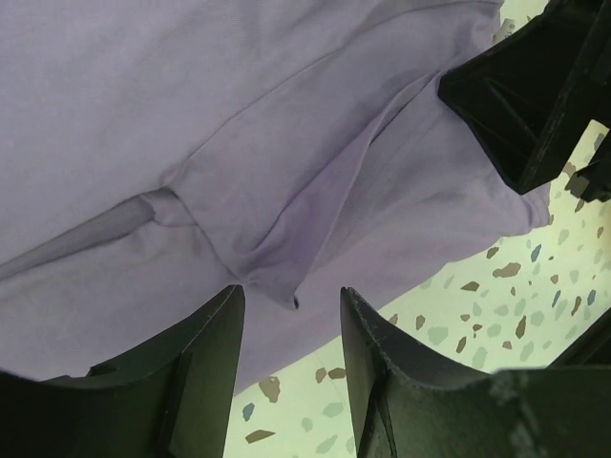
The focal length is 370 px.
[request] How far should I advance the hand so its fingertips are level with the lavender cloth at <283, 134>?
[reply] 8.9 cm
